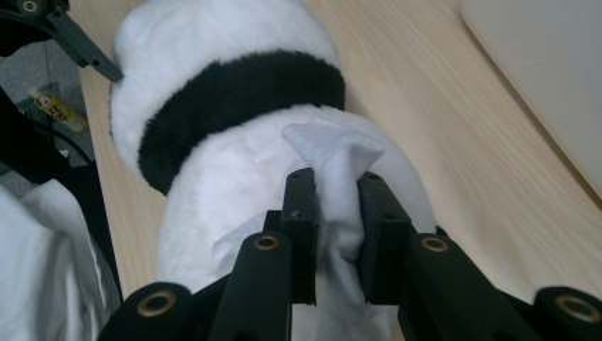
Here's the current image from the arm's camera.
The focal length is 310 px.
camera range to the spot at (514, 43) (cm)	22
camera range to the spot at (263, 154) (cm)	13
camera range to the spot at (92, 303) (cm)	29
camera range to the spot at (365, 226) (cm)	8
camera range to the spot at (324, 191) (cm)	9
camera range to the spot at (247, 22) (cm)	16
